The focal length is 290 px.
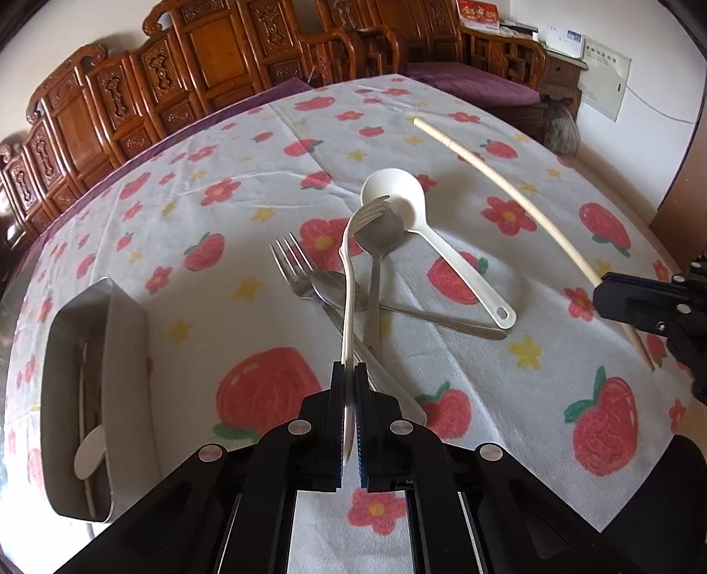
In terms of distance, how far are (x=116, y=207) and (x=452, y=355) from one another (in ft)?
1.868

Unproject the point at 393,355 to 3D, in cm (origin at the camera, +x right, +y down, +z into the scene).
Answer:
(2.6, 4.5, 18.4)

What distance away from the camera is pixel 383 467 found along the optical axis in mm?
66

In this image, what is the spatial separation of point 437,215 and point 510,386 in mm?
162

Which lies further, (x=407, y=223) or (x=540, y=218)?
(x=407, y=223)

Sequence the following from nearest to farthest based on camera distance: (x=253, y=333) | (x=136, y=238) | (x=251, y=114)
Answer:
1. (x=253, y=333)
2. (x=136, y=238)
3. (x=251, y=114)

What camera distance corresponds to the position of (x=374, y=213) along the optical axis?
222mm

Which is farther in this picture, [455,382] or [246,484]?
[455,382]

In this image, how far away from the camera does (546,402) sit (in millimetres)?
149

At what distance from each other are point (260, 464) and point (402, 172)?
0.789 ft

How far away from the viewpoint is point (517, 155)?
31.0 centimetres

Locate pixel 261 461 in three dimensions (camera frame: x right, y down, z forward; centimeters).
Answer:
(-2.4, 4.6, 6.3)

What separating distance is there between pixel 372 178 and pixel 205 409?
236mm

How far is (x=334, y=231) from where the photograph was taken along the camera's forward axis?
0.255 metres

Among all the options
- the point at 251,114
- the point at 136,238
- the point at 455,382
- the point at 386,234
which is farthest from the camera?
the point at 251,114

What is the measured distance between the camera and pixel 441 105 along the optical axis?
41.5cm

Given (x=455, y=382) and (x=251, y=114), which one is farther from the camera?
(x=251, y=114)

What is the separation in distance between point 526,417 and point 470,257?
0.133 metres

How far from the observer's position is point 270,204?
0.290 meters

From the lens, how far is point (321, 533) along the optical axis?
122 millimetres

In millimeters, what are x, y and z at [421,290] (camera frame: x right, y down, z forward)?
(51, 2, 210)

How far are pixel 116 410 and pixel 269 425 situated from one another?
11.3 centimetres

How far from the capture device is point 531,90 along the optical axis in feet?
2.425
